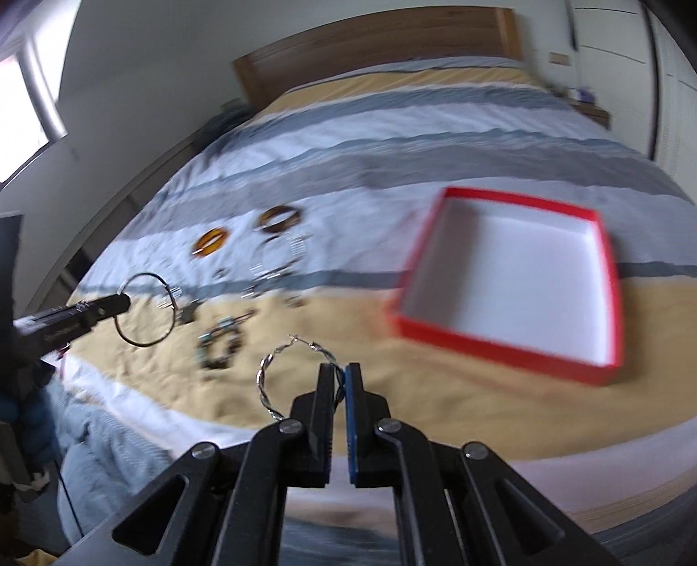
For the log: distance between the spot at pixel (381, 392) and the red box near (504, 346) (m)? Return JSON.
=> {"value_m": 0.103}
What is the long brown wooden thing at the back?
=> A bed headboard.
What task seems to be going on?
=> The robot seems to be picking up jewelry from the bed, likely to put it in the red and white box.
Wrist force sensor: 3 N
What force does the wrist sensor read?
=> 3 N.
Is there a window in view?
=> Yes, there is a window at the upper left.
